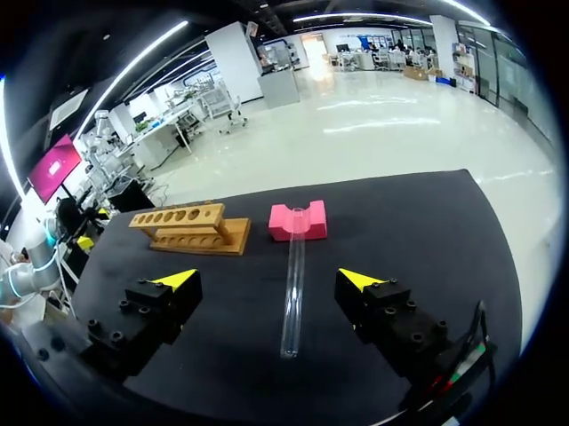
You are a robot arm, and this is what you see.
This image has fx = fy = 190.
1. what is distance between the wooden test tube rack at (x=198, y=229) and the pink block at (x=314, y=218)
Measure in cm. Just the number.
21.8
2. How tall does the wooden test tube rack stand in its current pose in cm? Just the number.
8.5
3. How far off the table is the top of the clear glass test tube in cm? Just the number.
2.4
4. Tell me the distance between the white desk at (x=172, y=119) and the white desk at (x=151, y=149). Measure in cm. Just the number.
78.6
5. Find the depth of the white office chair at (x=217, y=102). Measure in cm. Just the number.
283.4
